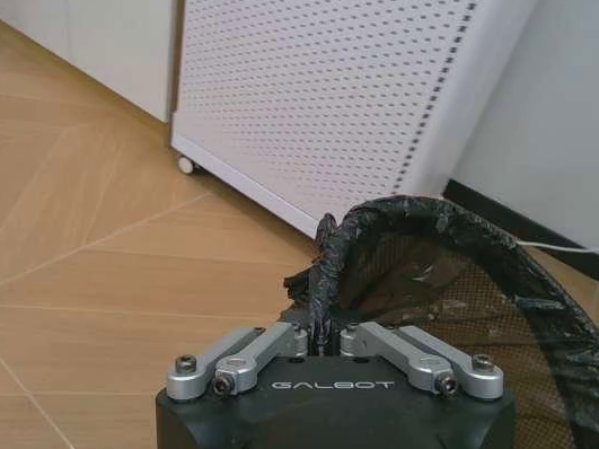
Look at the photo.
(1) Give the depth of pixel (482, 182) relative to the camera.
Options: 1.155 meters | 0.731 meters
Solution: 1.155 meters
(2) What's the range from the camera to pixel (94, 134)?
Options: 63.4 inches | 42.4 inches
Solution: 42.4 inches
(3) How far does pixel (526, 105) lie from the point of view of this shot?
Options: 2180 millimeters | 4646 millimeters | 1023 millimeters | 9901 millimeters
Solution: 1023 millimeters
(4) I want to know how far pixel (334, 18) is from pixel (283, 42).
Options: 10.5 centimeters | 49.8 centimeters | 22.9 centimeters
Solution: 10.5 centimeters
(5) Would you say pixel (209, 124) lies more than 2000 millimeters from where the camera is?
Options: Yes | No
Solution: No
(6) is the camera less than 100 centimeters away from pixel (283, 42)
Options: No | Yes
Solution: Yes
